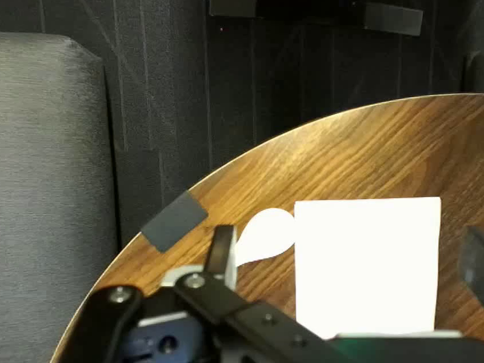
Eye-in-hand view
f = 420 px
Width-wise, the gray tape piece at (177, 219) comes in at 1.0 inches.
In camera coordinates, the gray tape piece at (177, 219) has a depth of 13.2 inches.
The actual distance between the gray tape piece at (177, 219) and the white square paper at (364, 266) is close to 6.4 inches.
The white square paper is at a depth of 14.0 inches.
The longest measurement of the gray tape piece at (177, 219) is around 2.0 inches.
